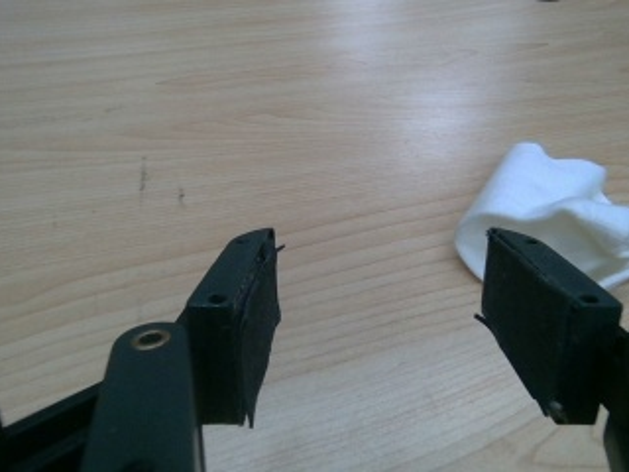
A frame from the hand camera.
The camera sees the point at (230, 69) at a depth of 0.32 m.
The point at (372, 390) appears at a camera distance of 0.17 m.
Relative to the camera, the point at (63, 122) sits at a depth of 0.27 m.
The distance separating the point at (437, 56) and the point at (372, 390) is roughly 0.28 m.
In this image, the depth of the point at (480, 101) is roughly 0.30 m.
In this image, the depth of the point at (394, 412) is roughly 0.16 m.
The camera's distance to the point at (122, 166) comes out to 0.25 m.
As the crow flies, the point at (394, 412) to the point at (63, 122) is 0.26 m.
